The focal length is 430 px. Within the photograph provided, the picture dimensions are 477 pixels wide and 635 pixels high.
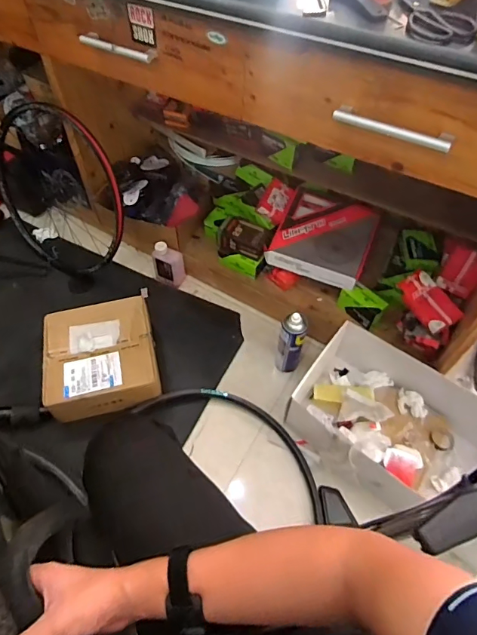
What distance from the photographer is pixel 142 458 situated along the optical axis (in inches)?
22.79

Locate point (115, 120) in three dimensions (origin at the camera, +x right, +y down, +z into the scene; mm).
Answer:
(-416, -668, 1369)

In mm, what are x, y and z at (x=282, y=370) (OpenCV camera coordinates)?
(122, 146, 1264)

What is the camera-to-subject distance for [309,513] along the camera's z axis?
106.1cm

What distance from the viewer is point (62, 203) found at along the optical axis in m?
1.331

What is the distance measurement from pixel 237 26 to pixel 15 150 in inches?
40.25

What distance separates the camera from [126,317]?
1.189 m

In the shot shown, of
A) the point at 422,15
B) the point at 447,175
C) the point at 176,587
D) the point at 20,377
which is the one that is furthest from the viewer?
the point at 20,377

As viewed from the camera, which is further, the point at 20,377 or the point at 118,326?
the point at 20,377

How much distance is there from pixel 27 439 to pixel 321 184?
3.423ft

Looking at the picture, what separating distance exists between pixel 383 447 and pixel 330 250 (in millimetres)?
516

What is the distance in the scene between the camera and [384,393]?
1202 mm

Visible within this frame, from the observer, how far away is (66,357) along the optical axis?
113.1 centimetres

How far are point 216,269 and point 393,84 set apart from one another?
0.856 m

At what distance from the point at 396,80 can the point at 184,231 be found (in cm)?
88.7

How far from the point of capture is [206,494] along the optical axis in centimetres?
60.2

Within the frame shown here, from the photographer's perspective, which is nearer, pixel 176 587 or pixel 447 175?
pixel 176 587

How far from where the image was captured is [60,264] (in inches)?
58.21

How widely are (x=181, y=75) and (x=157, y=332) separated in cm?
75.6

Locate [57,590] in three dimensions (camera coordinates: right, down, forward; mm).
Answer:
(-180, 267, 450)

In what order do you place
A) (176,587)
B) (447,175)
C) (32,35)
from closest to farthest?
1. (176,587)
2. (447,175)
3. (32,35)

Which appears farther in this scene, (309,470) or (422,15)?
(309,470)

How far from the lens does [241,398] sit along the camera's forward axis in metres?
1.190
